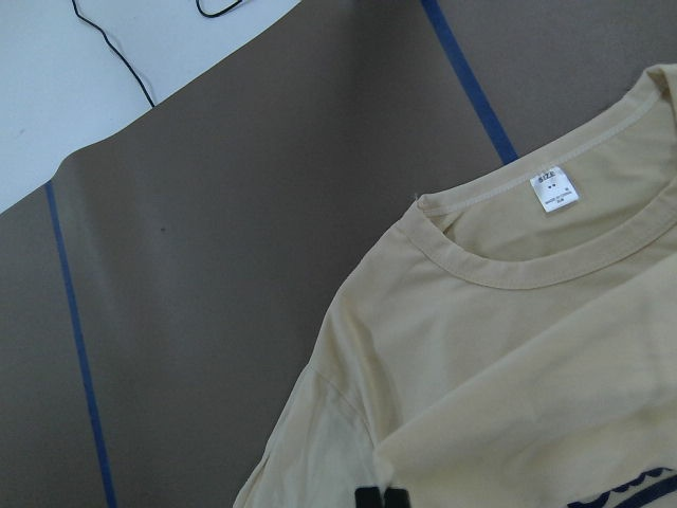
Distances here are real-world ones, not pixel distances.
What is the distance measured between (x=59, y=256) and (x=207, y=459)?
0.249 meters

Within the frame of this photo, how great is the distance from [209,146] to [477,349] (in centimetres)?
27.2

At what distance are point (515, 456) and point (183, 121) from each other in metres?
0.366

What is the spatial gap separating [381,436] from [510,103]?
234mm

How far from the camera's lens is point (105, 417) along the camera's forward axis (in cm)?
41.8

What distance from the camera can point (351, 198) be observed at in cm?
35.9

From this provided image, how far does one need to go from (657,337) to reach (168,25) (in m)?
0.611

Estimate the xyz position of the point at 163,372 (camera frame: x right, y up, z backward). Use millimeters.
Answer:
(-145, -98, -401)

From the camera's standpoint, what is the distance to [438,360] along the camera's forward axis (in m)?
0.312

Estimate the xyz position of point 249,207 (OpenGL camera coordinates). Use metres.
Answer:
(-0.073, 0.036, -0.392)

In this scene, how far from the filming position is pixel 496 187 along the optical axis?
0.317m

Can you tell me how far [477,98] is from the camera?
33.3 centimetres

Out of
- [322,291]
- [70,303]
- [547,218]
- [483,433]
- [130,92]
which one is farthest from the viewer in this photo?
[130,92]

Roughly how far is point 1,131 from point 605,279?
797mm

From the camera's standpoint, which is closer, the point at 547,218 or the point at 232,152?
the point at 547,218

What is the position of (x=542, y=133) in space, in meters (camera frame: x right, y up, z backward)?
(0.129, 0.076, -0.313)

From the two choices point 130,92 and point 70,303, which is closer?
point 70,303

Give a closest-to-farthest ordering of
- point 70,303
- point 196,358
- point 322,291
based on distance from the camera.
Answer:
point 322,291 → point 196,358 → point 70,303

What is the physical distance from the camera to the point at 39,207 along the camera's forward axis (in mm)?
492

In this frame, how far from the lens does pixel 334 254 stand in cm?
35.7

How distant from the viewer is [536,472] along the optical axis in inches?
10.27

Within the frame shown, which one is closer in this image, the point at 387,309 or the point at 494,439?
the point at 494,439

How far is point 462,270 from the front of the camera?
0.315 metres
